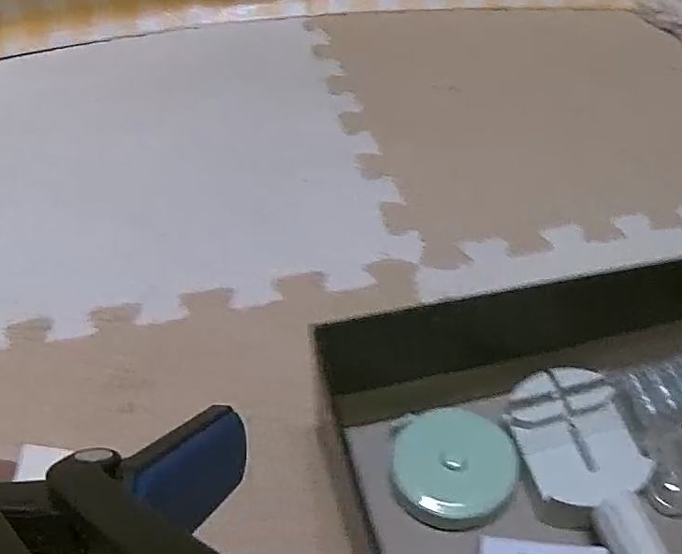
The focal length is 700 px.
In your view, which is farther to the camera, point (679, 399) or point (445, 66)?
point (445, 66)

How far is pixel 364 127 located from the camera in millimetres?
442

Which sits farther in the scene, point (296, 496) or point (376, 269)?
point (376, 269)

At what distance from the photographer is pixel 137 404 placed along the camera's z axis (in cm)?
29.7

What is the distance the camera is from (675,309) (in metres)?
0.29

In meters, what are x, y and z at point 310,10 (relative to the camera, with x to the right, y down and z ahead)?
(-0.031, -0.219, 0.552)

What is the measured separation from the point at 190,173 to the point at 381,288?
14.2 centimetres

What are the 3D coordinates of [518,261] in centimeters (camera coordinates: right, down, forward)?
(9.3, -0.8, 36.0)

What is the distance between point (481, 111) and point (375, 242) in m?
0.15

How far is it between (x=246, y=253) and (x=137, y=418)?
0.11 metres

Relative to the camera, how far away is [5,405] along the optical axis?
29.4 cm

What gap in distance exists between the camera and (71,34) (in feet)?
1.70

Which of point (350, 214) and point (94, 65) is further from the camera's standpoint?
point (94, 65)

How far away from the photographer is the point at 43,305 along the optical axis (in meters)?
0.34

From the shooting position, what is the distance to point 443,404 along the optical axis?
0.29m

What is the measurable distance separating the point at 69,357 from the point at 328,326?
0.484 feet

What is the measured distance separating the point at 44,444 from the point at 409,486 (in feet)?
0.52

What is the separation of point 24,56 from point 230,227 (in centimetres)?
28.5

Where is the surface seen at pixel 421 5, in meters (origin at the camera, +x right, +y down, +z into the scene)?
(0.063, -0.233, 0.566)

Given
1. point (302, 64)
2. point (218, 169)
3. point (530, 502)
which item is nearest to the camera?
point (530, 502)

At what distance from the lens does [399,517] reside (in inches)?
10.20

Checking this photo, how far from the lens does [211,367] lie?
313 mm

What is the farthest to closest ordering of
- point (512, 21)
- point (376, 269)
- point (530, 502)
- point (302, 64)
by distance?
1. point (512, 21)
2. point (302, 64)
3. point (376, 269)
4. point (530, 502)
